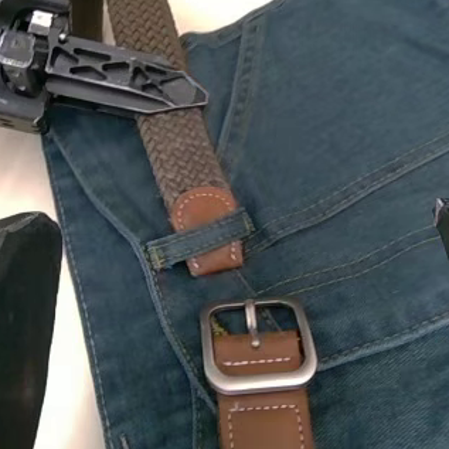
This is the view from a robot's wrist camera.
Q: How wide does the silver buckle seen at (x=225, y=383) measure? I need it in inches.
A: Probably around 1.6 inches.
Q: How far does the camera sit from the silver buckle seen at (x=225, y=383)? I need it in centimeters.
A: The camera is 19.7 centimeters from the silver buckle seen at (x=225, y=383).
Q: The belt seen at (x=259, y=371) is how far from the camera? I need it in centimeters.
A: It's roughly 20.2 centimeters from the lens.
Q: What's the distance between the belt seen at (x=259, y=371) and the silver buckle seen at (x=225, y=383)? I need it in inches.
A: Roughly 0.5 inches.
